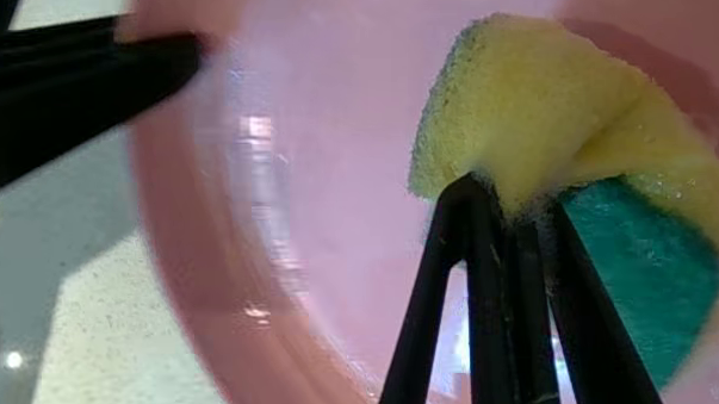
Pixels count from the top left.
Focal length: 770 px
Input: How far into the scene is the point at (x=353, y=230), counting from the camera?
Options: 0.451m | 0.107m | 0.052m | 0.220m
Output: 0.220m
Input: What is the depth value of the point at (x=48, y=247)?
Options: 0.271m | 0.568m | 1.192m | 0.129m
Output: 0.568m
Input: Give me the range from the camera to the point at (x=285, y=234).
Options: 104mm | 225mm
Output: 225mm
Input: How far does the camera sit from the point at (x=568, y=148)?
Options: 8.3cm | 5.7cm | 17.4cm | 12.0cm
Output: 12.0cm
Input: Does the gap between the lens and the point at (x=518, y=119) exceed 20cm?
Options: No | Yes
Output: No
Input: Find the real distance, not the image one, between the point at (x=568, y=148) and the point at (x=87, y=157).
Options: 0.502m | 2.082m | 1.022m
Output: 0.502m
